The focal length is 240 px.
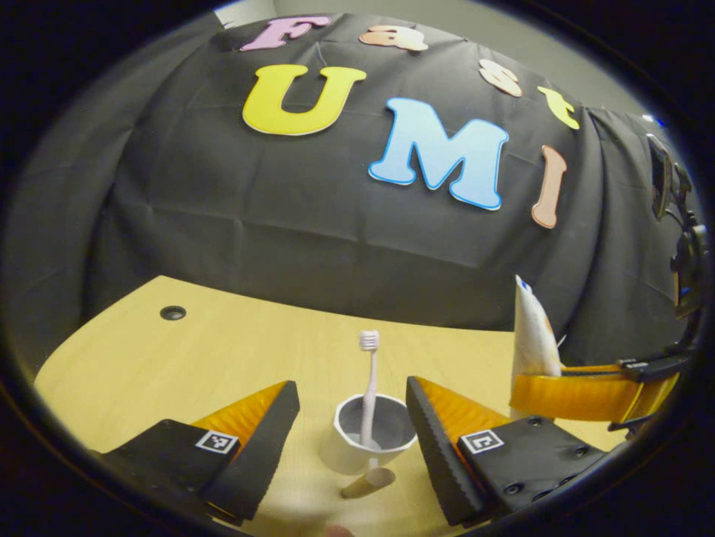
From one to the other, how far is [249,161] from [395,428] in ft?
2.178

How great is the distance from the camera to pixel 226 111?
434mm

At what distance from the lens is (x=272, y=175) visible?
51.4cm

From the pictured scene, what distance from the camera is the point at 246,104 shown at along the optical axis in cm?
43.9

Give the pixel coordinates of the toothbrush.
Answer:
(369, 410)

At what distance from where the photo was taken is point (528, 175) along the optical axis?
542mm

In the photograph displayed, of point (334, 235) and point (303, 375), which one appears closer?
point (303, 375)

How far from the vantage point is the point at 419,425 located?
9.3 cm

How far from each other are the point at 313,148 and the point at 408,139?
0.241 metres

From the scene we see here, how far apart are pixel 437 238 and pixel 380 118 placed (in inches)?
15.33

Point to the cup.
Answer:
(366,441)

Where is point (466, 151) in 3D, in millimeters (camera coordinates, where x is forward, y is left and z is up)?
(530, -300, 363)

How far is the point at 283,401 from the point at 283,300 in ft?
1.738

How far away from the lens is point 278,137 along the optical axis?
1.586ft

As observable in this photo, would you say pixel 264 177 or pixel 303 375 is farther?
pixel 264 177

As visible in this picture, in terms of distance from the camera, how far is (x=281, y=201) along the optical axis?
0.538m

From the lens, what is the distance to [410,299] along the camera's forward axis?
0.652 meters

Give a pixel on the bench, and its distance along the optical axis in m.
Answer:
(184, 365), 0.267 m

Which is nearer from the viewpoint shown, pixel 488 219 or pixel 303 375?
pixel 303 375

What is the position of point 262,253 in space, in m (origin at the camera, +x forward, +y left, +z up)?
(0.571, 0.241, 0.045)
